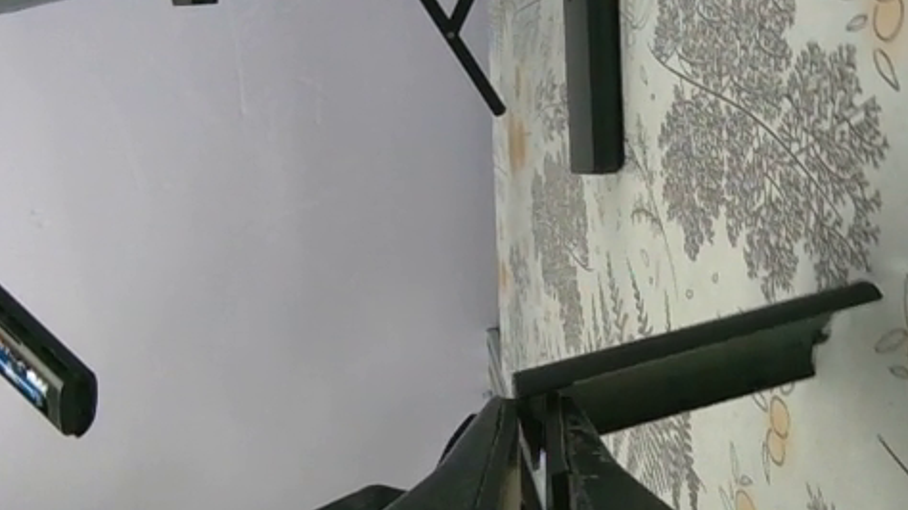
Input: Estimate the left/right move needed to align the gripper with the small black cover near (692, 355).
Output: 1.2 inches right
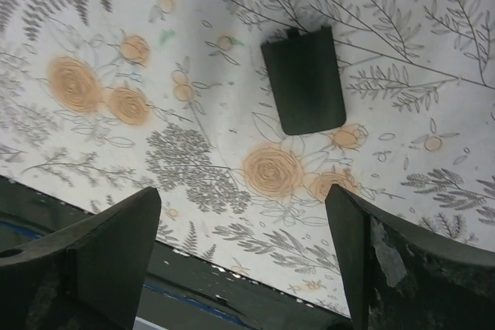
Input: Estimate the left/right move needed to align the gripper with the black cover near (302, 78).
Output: 1.3 inches right
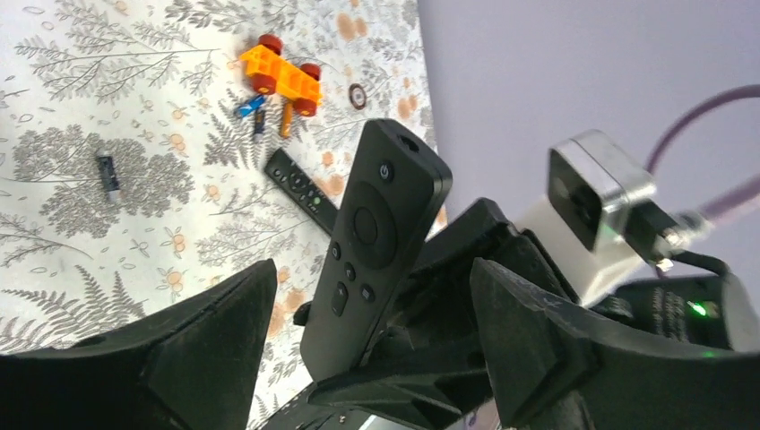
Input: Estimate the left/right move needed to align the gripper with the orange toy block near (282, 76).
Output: 4.5 inches left
